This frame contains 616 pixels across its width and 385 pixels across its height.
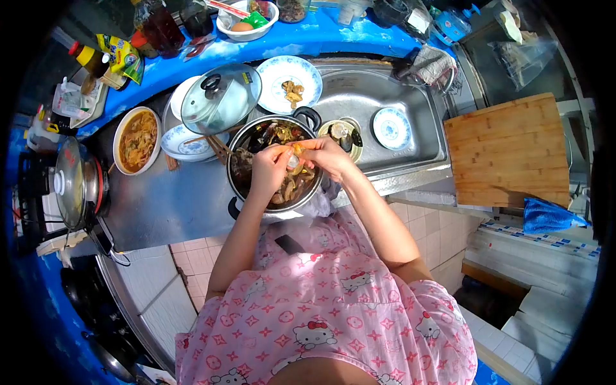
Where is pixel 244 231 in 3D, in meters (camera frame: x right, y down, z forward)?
(-0.108, 0.060, 0.341)

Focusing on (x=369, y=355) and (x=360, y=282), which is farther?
(x=360, y=282)

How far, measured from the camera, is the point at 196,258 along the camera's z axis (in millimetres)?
1313

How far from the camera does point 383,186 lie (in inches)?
24.27

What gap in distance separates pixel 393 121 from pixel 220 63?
739 mm

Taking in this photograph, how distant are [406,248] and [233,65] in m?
0.614

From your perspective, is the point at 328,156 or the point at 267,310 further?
the point at 328,156

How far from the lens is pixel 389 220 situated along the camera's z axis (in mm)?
333

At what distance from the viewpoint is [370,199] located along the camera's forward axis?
0.335m

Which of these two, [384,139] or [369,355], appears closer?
[369,355]

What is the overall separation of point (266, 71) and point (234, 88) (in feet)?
0.437

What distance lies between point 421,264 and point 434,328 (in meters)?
0.169

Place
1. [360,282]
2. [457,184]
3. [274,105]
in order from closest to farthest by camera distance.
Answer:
[360,282] → [274,105] → [457,184]

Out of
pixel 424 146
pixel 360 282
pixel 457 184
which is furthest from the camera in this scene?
pixel 424 146

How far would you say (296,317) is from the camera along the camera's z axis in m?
0.226

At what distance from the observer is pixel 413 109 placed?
0.723 metres

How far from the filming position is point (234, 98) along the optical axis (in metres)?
0.407

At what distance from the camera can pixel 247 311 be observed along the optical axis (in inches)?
9.24

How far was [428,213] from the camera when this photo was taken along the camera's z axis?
62.41 inches

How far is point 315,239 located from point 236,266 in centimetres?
17.8

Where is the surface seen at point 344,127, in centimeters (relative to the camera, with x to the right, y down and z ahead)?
(15.4, -27.6, 71.7)

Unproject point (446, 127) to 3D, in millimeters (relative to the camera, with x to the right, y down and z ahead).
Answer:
(596, -295, 625)

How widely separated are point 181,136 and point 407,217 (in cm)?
168.5
